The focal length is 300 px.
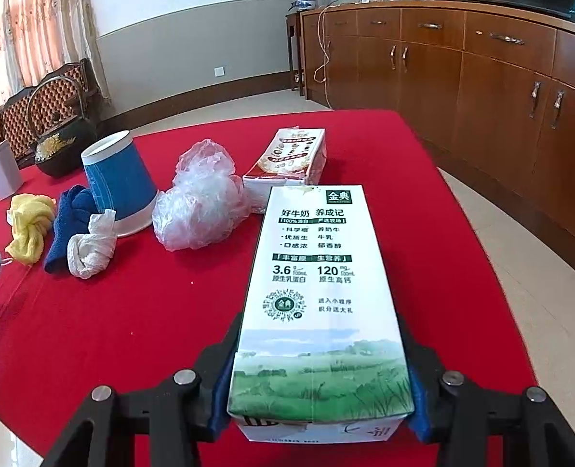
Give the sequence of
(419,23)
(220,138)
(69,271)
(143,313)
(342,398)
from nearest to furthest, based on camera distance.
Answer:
(342,398) < (143,313) < (69,271) < (220,138) < (419,23)

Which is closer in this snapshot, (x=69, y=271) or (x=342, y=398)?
(x=342, y=398)

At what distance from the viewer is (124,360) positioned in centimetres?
14.8

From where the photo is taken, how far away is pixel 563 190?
624 mm

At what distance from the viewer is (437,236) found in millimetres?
198

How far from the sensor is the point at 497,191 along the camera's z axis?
35.96 inches

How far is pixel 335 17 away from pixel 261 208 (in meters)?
1.823

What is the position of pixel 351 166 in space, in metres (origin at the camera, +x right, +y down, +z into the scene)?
(0.065, -0.069, 0.296)

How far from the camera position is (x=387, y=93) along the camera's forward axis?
4.388 feet

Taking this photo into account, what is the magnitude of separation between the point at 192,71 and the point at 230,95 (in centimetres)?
43.9

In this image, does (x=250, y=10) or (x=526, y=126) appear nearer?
(x=526, y=126)

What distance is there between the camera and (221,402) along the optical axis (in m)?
0.073

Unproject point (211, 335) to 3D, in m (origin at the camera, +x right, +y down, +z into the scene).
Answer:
(-0.044, 0.058, 0.158)

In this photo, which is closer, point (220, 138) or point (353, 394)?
point (353, 394)

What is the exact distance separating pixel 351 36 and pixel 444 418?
1.833m

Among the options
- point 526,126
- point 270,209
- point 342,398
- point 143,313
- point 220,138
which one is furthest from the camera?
point 526,126

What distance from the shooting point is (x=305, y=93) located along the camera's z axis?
88.65 inches

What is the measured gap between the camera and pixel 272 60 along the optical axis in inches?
95.35

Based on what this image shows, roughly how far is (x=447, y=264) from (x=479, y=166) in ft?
3.453

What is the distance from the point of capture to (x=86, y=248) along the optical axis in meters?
0.205

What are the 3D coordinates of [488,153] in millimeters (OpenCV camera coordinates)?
(743, -312, 897)

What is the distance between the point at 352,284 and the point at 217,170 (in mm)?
151

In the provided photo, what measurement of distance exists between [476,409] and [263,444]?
93 millimetres
